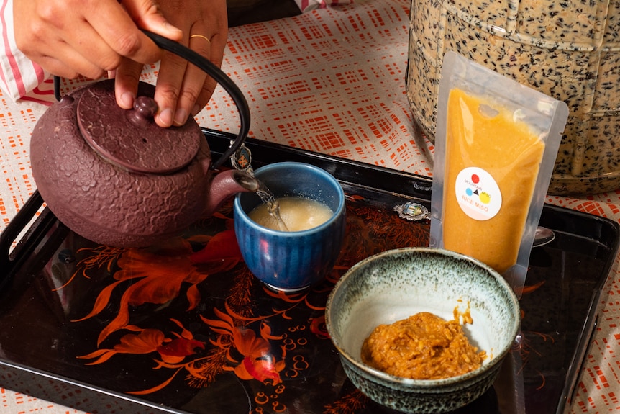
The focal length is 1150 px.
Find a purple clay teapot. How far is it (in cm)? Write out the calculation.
Location: (131, 163)
Edge pixels: (32, 165), (248, 173)
Size in pixels = sqrt((248 - 32)^2 + (173 - 165)^2) = 216 px
Real size: about 14.9 cm
Depth = focal length * real size / size in pixels = 1150 * 14.9 / 216 = 79.3 cm
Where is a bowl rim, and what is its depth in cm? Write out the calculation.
Location: (413, 381)
Edge pixels: (325, 315), (518, 329)
Size in pixels = sqrt((518 - 325)^2 + (329 - 315)^2) = 194 px
Real size: about 12.2 cm
Depth = focal length * real size / size in pixels = 1150 * 12.2 / 194 = 72.3 cm
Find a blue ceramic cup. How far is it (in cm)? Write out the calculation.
Location: (291, 247)
Edge pixels: (280, 289), (304, 163)
Size in pixels = sqrt((304 - 280)^2 + (289 - 163)^2) = 128 px
Real size: about 9.1 cm
Depth = focal length * real size / size in pixels = 1150 * 9.1 / 128 = 81.8 cm
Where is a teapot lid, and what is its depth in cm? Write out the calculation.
Location: (134, 132)
Edge pixels: (78, 104), (192, 159)
Size in pixels = sqrt((192 - 78)^2 + (159 - 104)^2) = 127 px
Real size: about 8.6 cm
Depth = focal length * real size / size in pixels = 1150 * 8.6 / 127 = 77.9 cm
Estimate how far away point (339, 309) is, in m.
0.786
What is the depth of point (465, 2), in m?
0.827
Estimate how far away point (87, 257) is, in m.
0.887
